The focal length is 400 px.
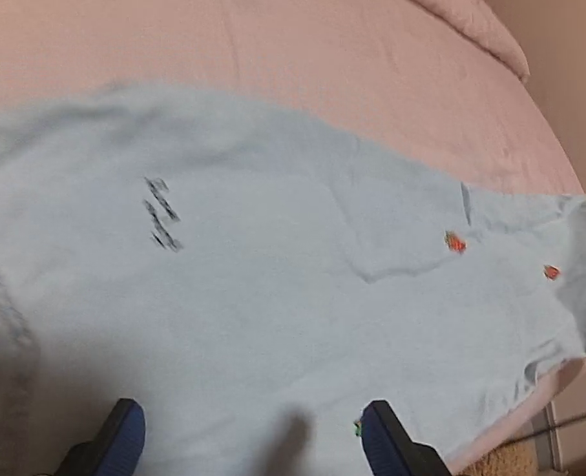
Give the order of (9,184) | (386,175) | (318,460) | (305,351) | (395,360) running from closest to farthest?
1. (9,184)
2. (318,460)
3. (305,351)
4. (395,360)
5. (386,175)

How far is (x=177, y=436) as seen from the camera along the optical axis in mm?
119

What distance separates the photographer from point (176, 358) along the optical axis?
13.3 centimetres

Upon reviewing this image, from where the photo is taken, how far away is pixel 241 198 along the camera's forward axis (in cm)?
18.3

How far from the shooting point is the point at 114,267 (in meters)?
0.137

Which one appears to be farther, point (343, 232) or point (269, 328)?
point (343, 232)

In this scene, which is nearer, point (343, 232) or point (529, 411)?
point (343, 232)

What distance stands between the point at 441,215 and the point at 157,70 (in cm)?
20.4

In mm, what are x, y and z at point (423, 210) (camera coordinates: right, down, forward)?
(87, -20, 254)

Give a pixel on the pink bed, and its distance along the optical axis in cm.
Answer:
[141, 13], 22.5 cm

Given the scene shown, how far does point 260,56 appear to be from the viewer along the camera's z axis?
0.259 m

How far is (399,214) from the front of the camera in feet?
0.782

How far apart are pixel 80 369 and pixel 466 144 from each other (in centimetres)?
39.7

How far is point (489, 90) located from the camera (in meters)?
0.574

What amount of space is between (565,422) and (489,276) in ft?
4.242

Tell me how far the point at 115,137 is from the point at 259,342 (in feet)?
0.337

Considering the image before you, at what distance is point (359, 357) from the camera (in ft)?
0.580

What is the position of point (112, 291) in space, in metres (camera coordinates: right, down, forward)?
(-0.065, 0.018, 0.132)
